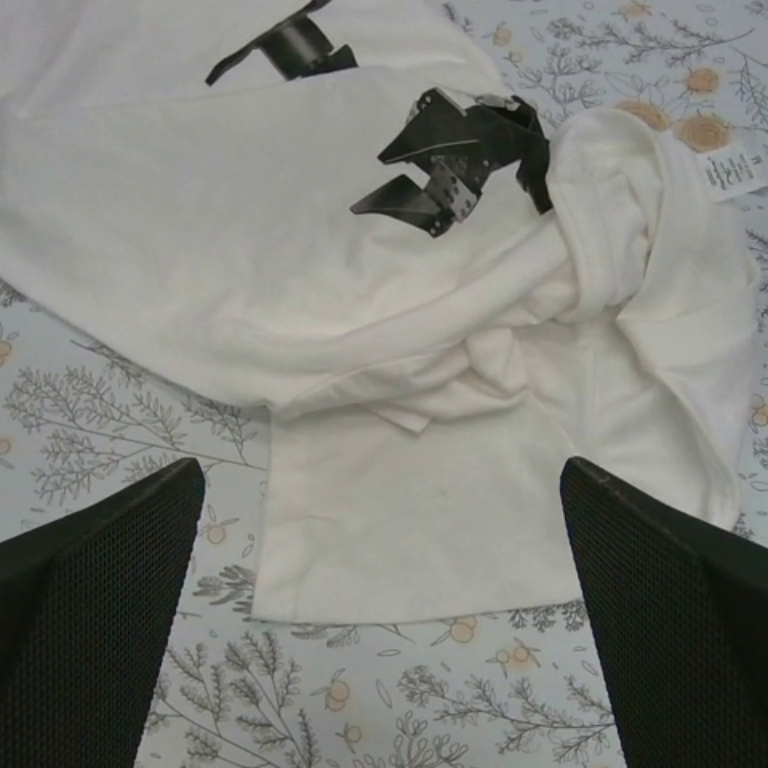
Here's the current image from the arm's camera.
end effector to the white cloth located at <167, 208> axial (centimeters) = 24.7
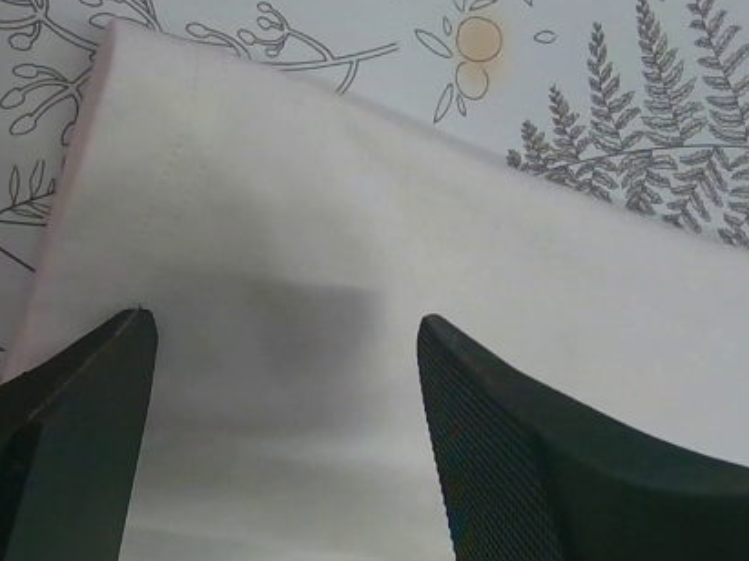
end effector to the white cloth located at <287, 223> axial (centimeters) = 2.3
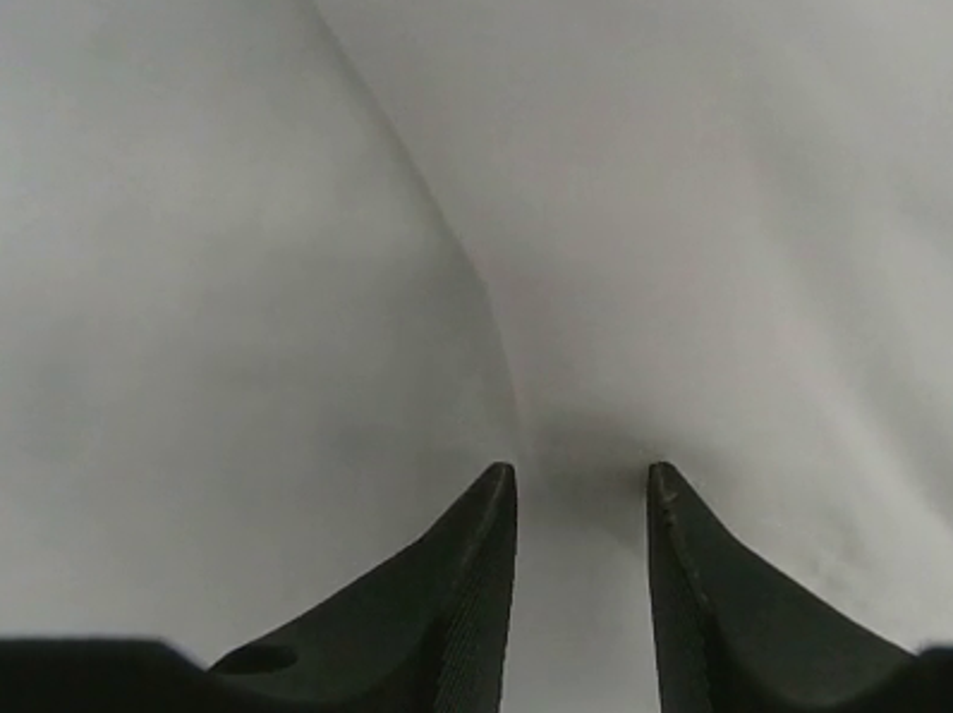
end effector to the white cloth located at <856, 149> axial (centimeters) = 3.4
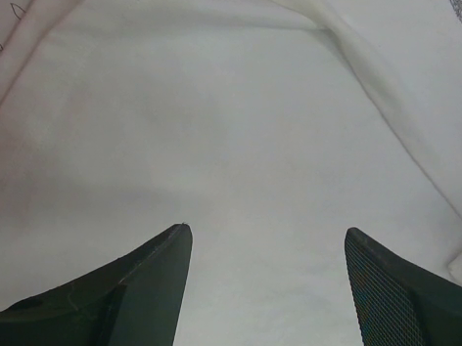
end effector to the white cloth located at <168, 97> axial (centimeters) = 8.9
